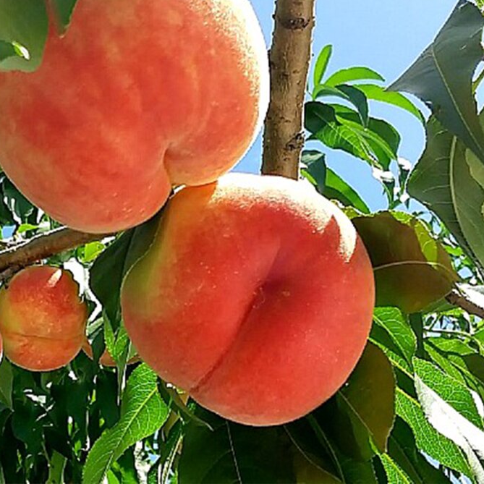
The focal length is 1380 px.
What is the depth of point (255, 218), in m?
0.448
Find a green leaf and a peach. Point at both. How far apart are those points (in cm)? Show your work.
Green leaf: at (451, 77), depth ≈ 45.5 cm
Peach: at (132, 94), depth ≈ 40.3 cm
Offset across the image ≈ 10.2 cm
Depth offset = 45.5 - 40.3 = 5.2 cm
Total distance = √(offset across the image² + depth offset²) = √(10.2² + 5.2²) = 11.4 cm
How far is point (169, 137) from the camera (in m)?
0.418
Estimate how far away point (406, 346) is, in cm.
52.5
